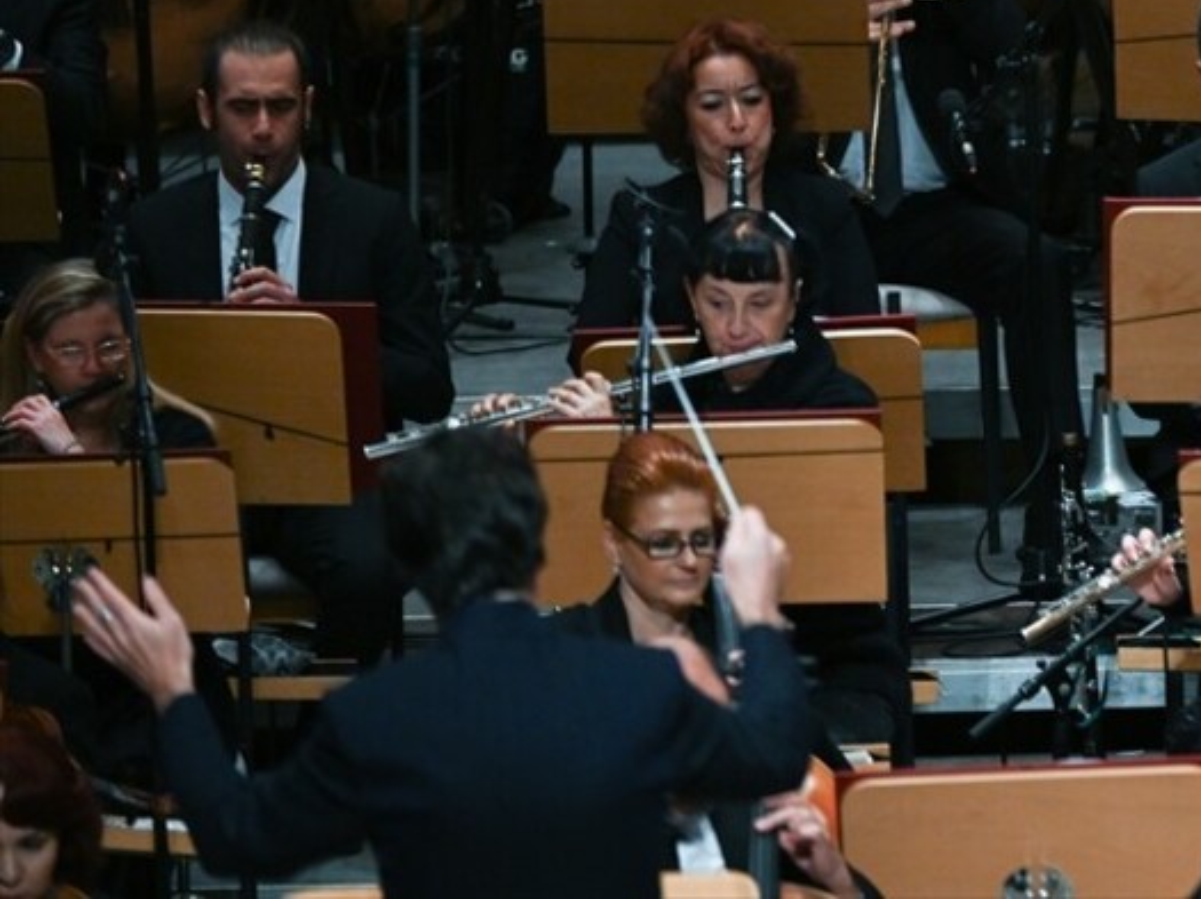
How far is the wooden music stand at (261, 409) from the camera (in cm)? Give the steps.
Edges: (148, 371), (378, 371)
Actual size ≈ 31.9 cm
Size in pixels = 378 - 148 = 230 px
Focal length ≈ 9050 px
Depth = focal length * actual size / size in pixels = 9050 * 31.9 / 230 = 1255.2 cm
